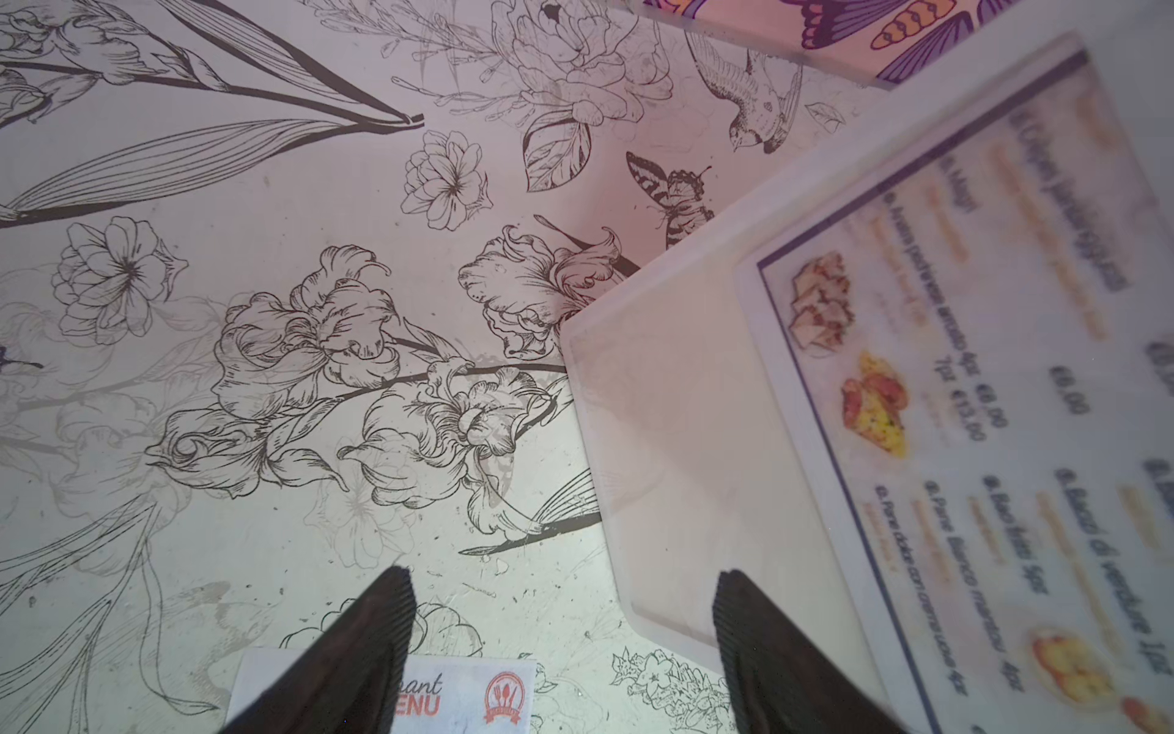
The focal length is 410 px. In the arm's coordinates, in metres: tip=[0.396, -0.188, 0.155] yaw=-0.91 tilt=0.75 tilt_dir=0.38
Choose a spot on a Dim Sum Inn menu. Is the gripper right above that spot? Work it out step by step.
Dim Sum Inn menu: at (972, 294)
Where the gripper would land: (503, 521)
Gap right in the image ≈ 0.087 m
Gap up in the image ≈ 0.062 m
Image right, in the arm's axes = (cos(yaw), sin(yaw)) = (cos(-0.91), sin(-0.91)) = (0.614, -0.790)
Image up, in the arm's axes = (-sin(yaw), cos(yaw)) = (0.790, 0.614)
Move = gap right × image right + gap up × image up = 0.087 × (0.614, -0.790) + 0.062 × (0.790, 0.614) = (0.102, -0.031) m
New position = tip + move = (0.396, -0.188) + (0.102, -0.031) = (0.498, -0.219) m
Length of the move = √(0.102² + (-0.031)²) = 0.107 m
Lined up (within 0.02 m)? 0.107 ≥ 0.02, so no
